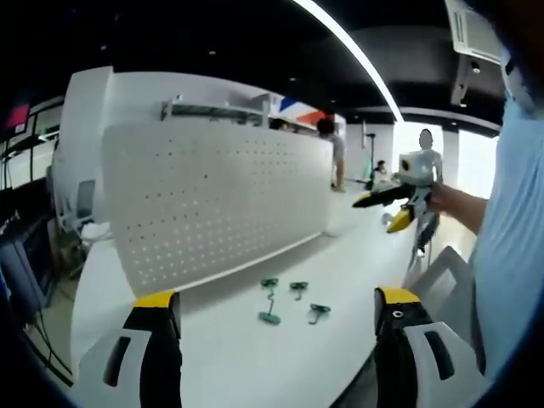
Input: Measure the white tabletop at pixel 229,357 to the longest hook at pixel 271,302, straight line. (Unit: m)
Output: The distance separating the white tabletop at pixel 229,357 and the longest hook at pixel 271,302 is roughly 0.162 m.
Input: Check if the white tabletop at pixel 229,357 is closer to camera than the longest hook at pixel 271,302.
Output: yep
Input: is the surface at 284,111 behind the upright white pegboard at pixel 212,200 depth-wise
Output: yep
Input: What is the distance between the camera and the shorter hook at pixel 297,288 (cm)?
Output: The camera is separated from the shorter hook at pixel 297,288 by 40.1 cm.
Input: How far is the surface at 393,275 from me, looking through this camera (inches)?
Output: The surface at 393,275 is at a depth of 16.4 in.
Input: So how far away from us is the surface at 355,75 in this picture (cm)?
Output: The surface at 355,75 appears at a camera distance of 263.2 cm.
